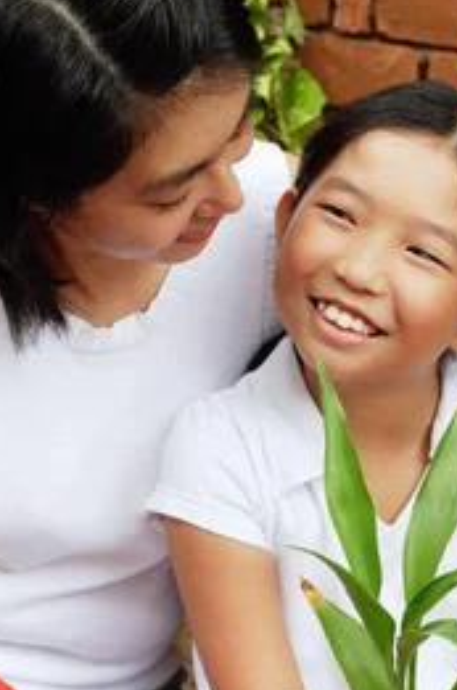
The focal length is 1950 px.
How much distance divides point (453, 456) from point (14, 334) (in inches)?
18.9

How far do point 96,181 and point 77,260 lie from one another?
0.18 metres

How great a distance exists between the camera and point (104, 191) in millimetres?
1825

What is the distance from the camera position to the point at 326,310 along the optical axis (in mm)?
1822

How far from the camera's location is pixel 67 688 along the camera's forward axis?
205 centimetres

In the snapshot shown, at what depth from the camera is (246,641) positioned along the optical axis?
183cm

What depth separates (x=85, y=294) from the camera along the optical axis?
200cm

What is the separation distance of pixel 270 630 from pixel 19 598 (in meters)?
0.31

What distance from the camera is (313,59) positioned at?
2827 mm

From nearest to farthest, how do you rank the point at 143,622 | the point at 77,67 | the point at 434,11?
the point at 77,67
the point at 143,622
the point at 434,11

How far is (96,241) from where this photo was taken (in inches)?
74.2

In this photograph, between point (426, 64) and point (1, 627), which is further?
point (426, 64)

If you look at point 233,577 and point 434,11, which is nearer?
point 233,577

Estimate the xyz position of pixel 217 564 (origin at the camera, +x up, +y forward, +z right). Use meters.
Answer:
(-0.21, 1.86, -0.01)

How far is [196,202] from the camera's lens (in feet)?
6.06

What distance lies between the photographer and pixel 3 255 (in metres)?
1.89

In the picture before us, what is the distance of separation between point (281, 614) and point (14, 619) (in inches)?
11.8

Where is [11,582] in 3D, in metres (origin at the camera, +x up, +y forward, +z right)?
(-0.24, 2.01, -0.22)

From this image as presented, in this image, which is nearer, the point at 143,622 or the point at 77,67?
the point at 77,67

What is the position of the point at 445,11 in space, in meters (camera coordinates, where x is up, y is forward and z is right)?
(0.46, 2.69, 0.30)

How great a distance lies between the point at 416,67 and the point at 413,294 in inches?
39.8

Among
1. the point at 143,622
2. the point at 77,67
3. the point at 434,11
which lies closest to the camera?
the point at 77,67

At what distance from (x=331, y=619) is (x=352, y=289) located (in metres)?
0.32
